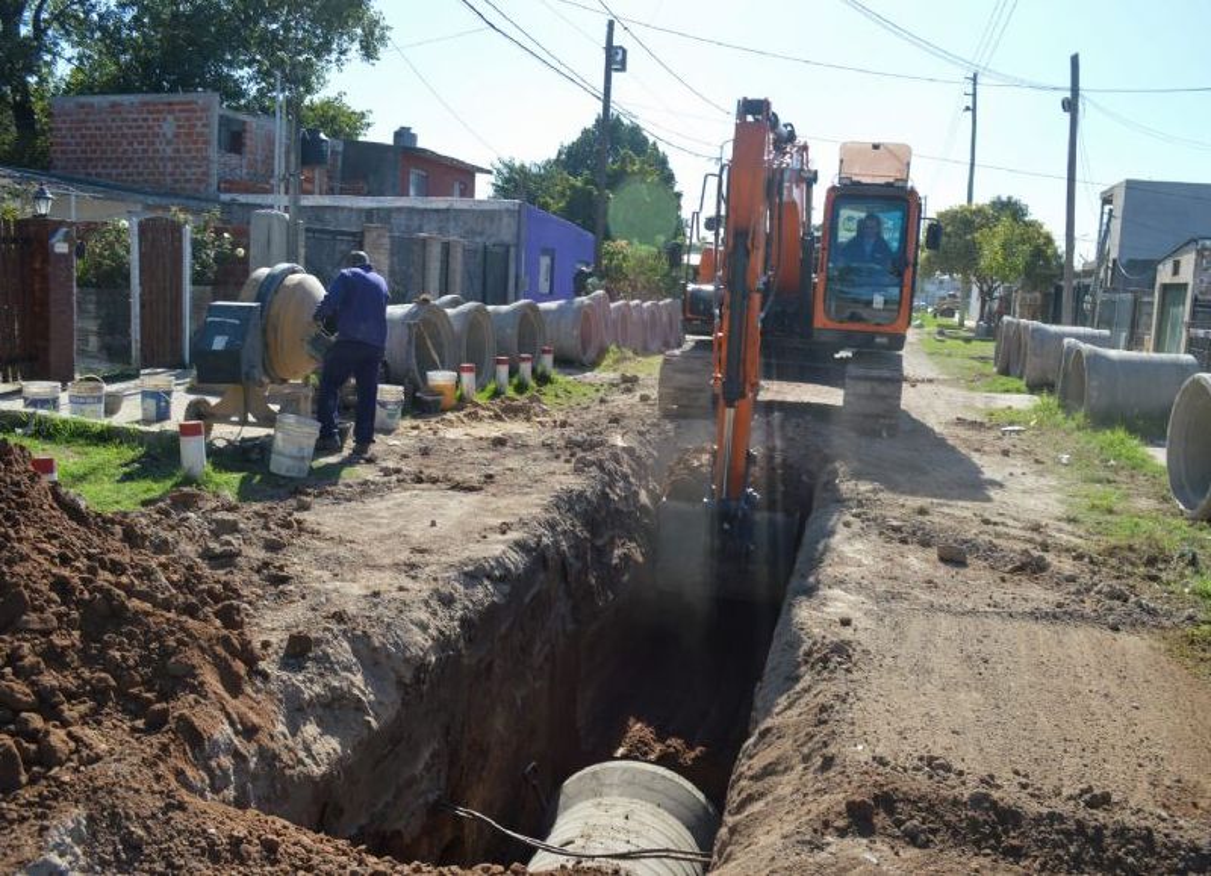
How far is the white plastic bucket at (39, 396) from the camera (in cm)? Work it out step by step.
Endpoints: (21, 396), (60, 396)
True size ~ 32.1 cm
Size in pixels = 60 - 21 = 39 px
Focal length ~ 1130 px
Distance from the camera = focal length * true size / size in pixels = 1130 * 32.1 / 39 = 930.1 cm
